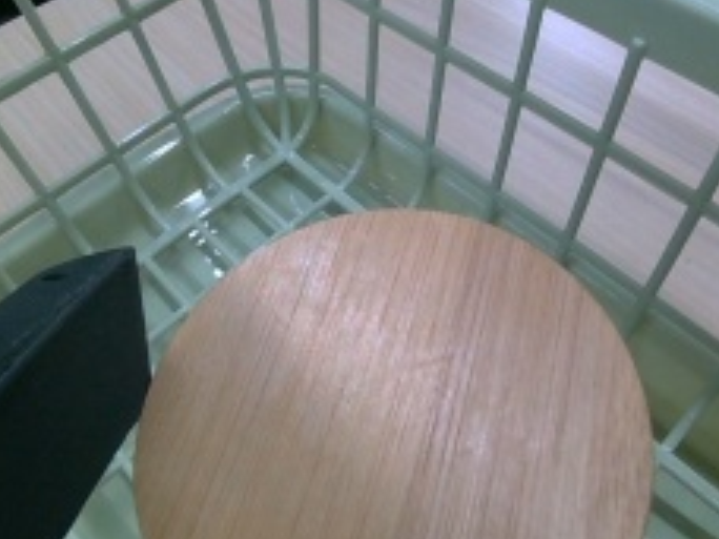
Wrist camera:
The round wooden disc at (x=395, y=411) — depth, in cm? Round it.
9 centimeters
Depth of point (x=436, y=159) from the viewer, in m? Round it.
0.24 meters
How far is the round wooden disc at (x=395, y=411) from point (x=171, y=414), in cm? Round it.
3 centimeters
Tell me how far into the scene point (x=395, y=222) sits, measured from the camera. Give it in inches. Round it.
4 inches
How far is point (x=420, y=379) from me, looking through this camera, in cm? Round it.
9 centimeters
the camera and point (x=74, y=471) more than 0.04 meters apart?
yes
